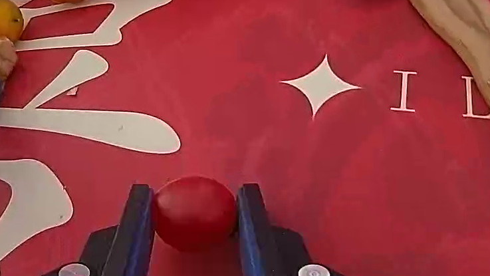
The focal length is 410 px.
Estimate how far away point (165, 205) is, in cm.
11.3
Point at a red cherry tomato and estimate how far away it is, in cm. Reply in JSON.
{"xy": [196, 212], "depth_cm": 11.0}
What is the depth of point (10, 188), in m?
0.168
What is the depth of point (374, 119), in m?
0.131
